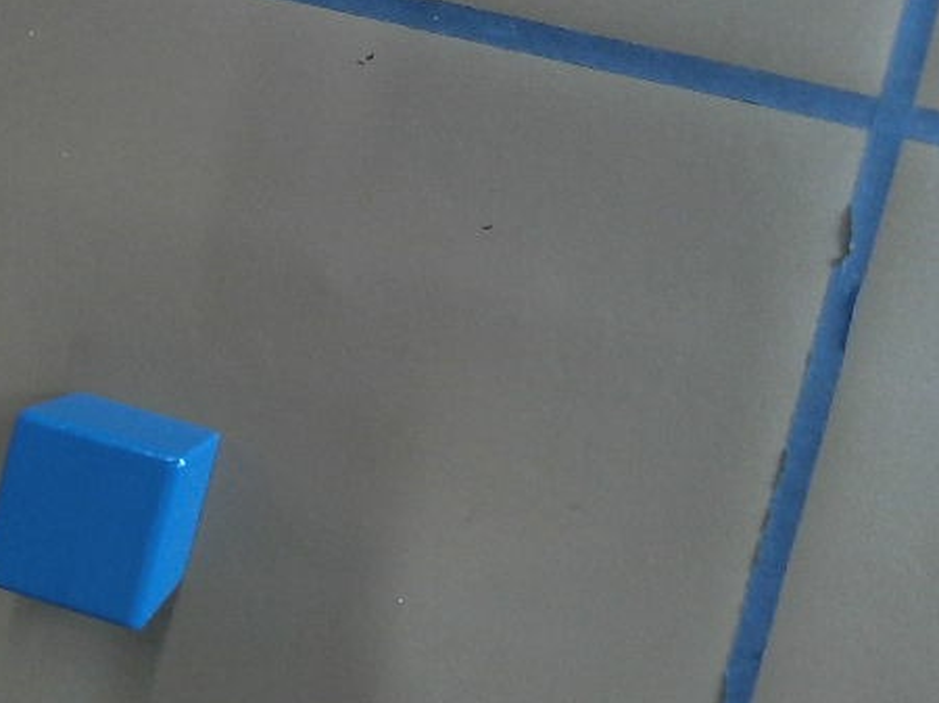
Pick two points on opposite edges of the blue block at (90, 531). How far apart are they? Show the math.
Real size ≈ 6.0 cm
Edges: (68, 606), (127, 408)
Size in pixels = sqrt((127 - 68)^2 + (606 - 408)^2) = 207 px
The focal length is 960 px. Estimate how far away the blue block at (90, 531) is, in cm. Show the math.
Distance = focal length * real size / size in pixels = 960 * 6.0 / 207 = 27.8 cm
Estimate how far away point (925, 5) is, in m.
0.289
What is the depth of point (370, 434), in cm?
30.7
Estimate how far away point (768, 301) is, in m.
0.296
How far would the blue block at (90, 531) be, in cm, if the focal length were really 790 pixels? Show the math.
Distance = focal length * real size / size in pixels = 790 * 6.0 / 207 = 22.9 cm
